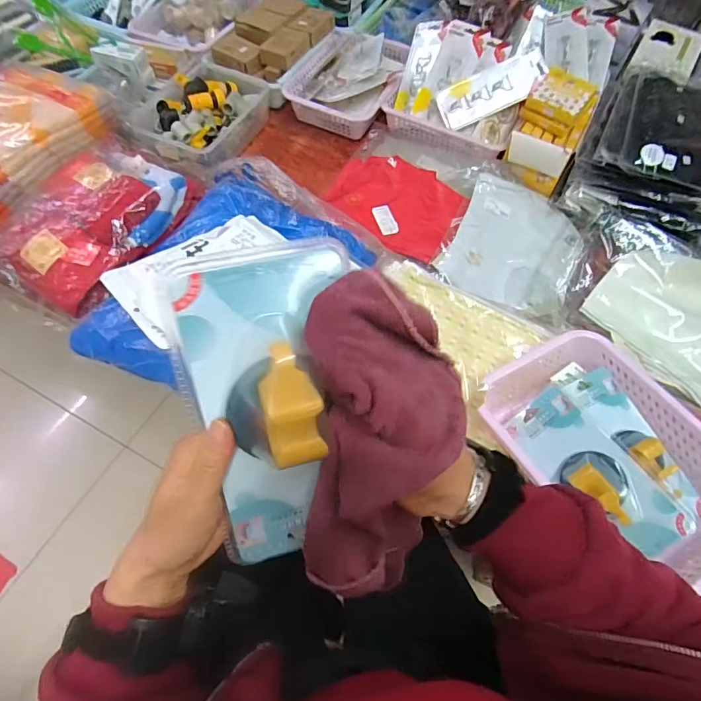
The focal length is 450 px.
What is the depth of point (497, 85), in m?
0.934
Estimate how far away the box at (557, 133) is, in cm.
91.7
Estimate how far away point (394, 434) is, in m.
0.264
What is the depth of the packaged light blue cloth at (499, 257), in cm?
86.3
